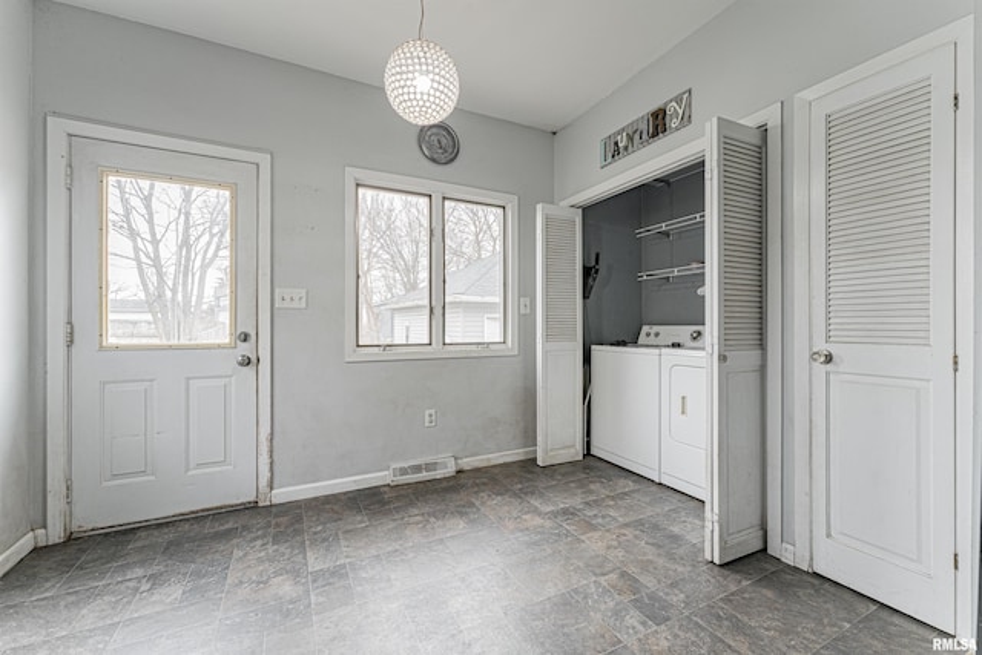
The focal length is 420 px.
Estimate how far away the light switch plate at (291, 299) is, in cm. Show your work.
Endpoints: (274, 298), (307, 298)
Physical size ≈ 21.4 cm
Size in pixels = 307 − 274 = 33 px
Depth = focal length × physical size / size in pixels = 420 × 21.4 / 33 = 272.4 cm
